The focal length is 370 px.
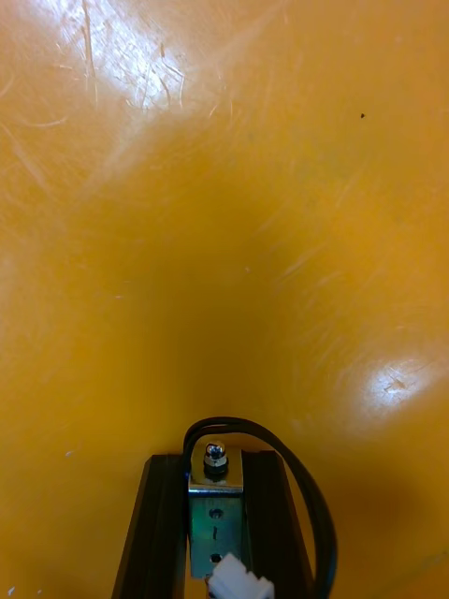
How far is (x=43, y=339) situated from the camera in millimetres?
87

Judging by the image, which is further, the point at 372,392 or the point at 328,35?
the point at 372,392

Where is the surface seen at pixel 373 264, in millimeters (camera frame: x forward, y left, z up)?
(88, -38, 6)

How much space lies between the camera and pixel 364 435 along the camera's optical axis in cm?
10.1

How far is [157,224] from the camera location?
0.08m

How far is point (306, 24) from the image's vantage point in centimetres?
7.3

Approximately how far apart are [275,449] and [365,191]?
0.229 feet

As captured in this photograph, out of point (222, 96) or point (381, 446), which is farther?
point (381, 446)

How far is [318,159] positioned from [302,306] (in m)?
0.03

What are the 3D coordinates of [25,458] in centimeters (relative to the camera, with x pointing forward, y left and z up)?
(9.6, 5.0, -4.4)

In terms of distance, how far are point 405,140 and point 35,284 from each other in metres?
0.09

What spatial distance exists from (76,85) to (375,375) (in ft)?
0.32

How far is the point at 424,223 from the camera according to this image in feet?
0.28

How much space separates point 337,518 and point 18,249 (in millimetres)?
115

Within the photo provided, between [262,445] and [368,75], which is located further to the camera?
[262,445]

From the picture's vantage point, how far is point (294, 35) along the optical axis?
73mm

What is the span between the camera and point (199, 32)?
0.234ft

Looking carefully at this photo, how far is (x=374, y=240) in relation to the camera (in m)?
0.09

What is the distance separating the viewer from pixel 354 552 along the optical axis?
113 mm

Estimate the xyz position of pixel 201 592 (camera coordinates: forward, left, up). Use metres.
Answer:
(0.109, 0.004, -0.091)

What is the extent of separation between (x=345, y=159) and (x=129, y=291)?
57 mm
